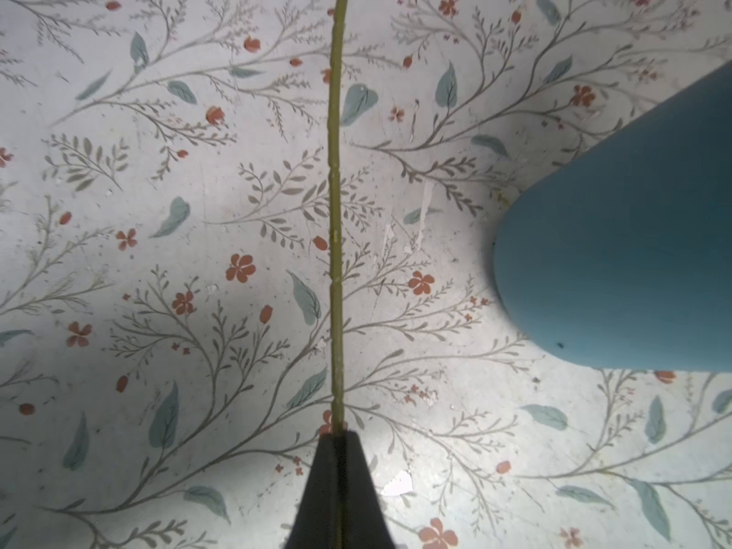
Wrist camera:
The 3D distance between the surface at (495,72) and the surface at (370,102) comes to 8.6 centimeters.
The surface at (357,481) lies at roughly 7.2 centimeters from the camera.
Between the surface at (257,160) and the surface at (631,119), the one more in the foreground is the surface at (257,160).
Along the depth axis, the surface at (495,72) lies beyond the surface at (650,234) by 11.0 centimeters.
The distance from the camera to the surface at (370,102) comes out to 19.8 centimeters.
The camera is separated from the surface at (299,31) by 20.2 centimeters.
Measured in 3D, the distance from the surface at (257,160) to the surface at (357,481) is 17.0 centimeters.
